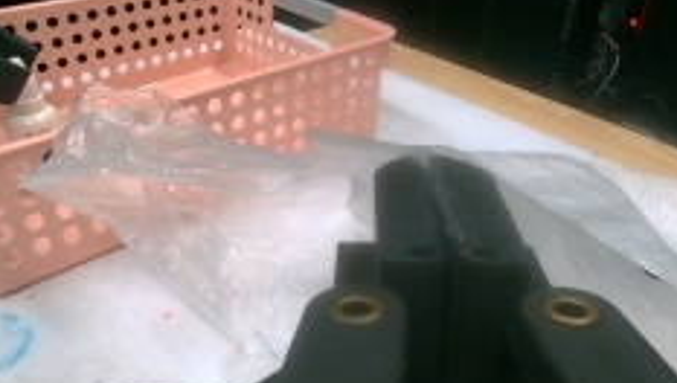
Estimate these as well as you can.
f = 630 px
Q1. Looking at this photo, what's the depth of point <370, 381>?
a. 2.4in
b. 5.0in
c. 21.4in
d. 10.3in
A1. a.

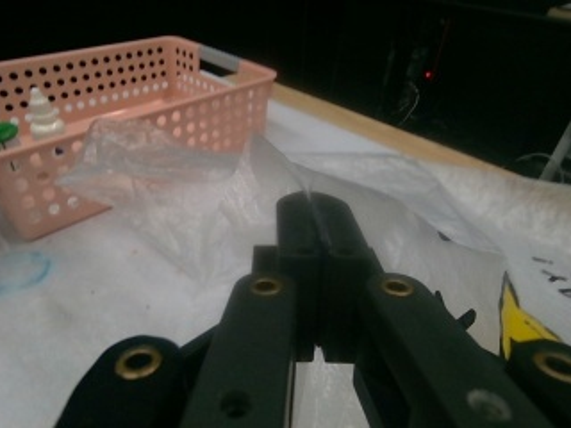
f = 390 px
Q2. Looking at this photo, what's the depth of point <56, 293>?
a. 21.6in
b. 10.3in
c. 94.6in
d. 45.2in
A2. b.

